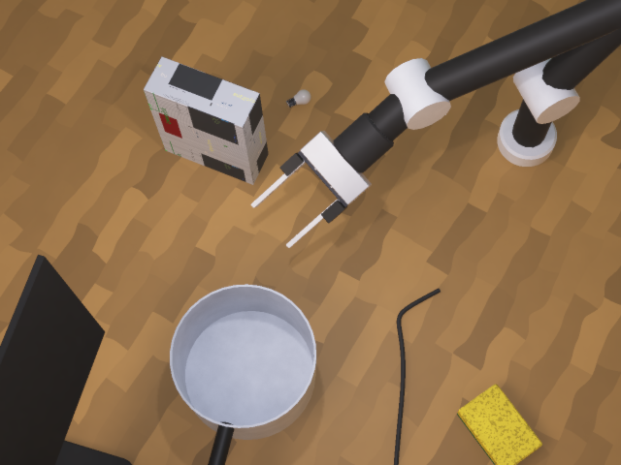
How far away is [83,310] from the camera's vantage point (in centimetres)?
128.7

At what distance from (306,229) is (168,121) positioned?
262 millimetres

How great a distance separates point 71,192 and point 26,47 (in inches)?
10.97

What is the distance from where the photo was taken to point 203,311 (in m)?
1.46

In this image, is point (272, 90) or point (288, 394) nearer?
point (288, 394)

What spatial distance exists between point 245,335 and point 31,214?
39.3cm

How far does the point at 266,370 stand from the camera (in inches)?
59.05

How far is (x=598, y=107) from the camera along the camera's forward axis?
1644mm

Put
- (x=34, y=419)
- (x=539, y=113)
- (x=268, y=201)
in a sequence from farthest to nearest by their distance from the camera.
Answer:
(x=268, y=201), (x=539, y=113), (x=34, y=419)

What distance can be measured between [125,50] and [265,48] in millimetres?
232

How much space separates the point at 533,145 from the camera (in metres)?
1.58

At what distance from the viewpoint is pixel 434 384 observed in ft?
4.89

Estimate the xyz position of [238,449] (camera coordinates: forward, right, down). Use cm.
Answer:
(146.5, -10.3, 30.9)

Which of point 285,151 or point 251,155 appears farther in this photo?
point 285,151

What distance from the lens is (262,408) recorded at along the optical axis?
1480 millimetres

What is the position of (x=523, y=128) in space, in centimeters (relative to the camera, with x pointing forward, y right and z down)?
(153.8, 31.9, -15.6)

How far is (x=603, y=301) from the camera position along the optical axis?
5.018ft
